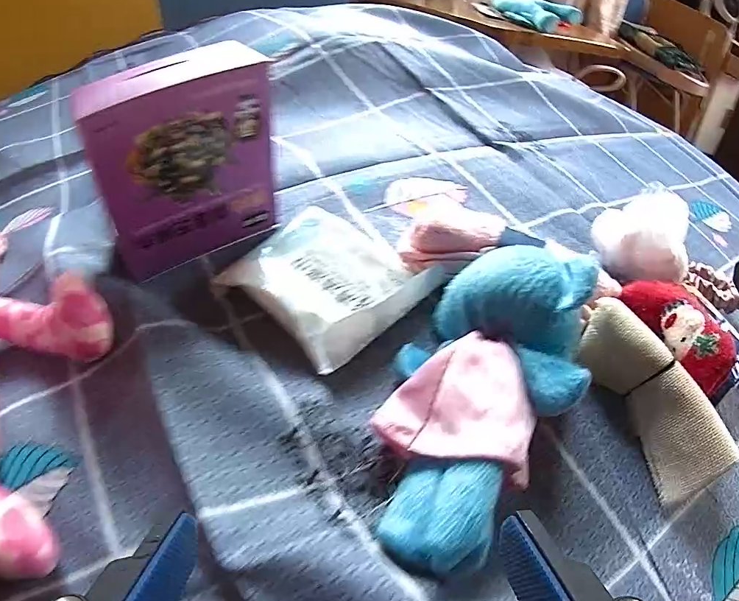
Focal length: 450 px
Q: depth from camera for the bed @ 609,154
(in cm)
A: I'd say 42.5 centimeters.
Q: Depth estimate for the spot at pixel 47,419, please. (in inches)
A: Depth: 7.1 inches.
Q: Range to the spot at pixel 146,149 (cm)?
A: About 20.0 centimeters from the camera.
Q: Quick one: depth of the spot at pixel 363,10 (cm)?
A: I'd say 61.5 centimeters.
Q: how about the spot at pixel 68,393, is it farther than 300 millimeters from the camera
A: No
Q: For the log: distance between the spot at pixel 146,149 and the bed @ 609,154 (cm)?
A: Somewhere around 43.9 centimeters.
